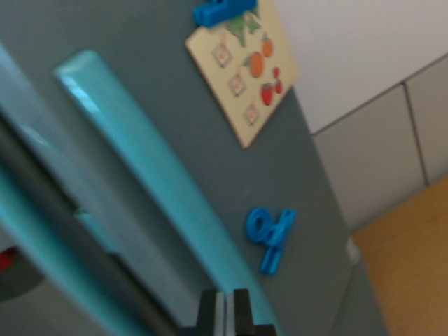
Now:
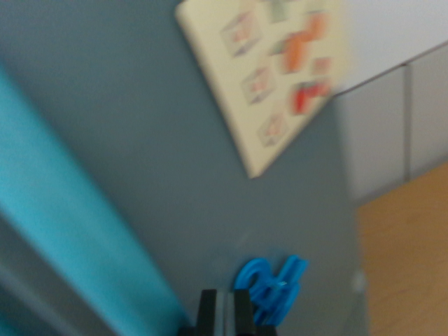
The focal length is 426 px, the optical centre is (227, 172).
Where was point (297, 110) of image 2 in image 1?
[265, 102]
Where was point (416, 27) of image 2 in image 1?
[404, 52]
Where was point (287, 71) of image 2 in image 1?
[254, 76]
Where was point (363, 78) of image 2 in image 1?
[365, 98]
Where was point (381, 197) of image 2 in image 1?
[402, 202]
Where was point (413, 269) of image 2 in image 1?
[434, 259]
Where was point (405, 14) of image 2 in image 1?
[391, 42]
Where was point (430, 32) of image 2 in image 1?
[418, 54]
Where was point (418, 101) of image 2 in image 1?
[421, 113]
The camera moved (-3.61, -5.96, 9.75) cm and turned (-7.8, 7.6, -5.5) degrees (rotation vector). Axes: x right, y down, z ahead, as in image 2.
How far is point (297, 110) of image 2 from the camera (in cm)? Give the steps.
Same point in image 1: (265, 102)
Lens distortion: small
Corrected for the turn = (265, 102) rotated by (7.8, -7.6, 5.5) degrees = (218, 43)
Disparity in x = 218 − 297 = -79 px
Pixels from centre = 218 − 227 = -9 px
Depth = (focal length × move right − pixels from centre × move ahead) / disparity = (426 × (-3.61) − (-9) × 9.75) / (-79) = (-1537.86 − (-87.75)) / (-79) = -1450.11 / (-79) = 18.4 cm
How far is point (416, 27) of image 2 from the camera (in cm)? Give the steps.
Same point in image 1: (404, 52)
Lens distortion: small
Corrected for the turn = (404, 52) rotated by (7.8, -7.6, 5.5) degrees = (360, 9)
Disparity in x = 360 − 416 = -56 px
Pixels from centre = 360 − 227 = 133 px
Depth = (focal length × move right − pixels from centre × move ahead) / disparity = (426 × (-3.61) − 133 × 9.75) / (-56) = (-1537.86 − 1296.75) / (-56) = -2834.61 / (-56) = 50.6 cm
